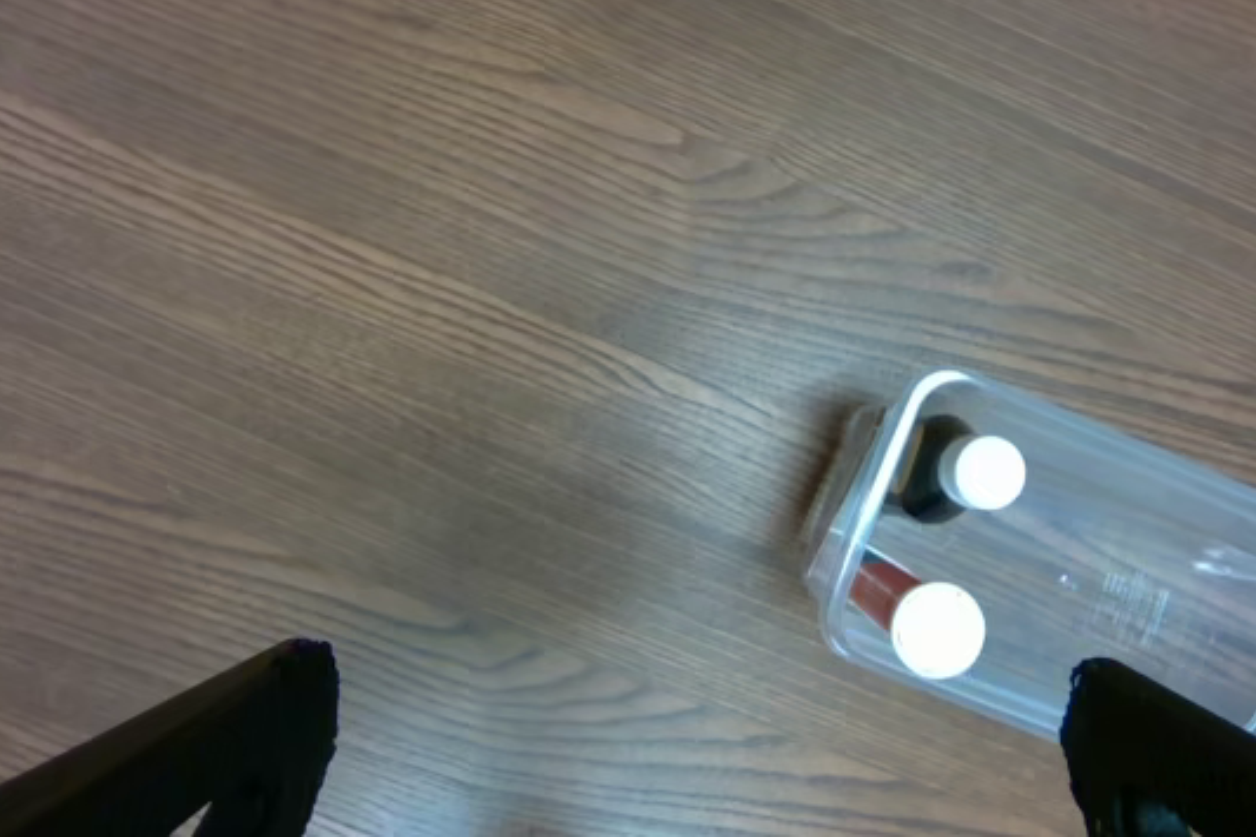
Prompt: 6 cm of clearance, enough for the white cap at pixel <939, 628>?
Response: yes

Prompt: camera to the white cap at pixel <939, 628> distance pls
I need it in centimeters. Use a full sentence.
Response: The estimated depth of the white cap at pixel <939, 628> from the camera is 27.6 cm.

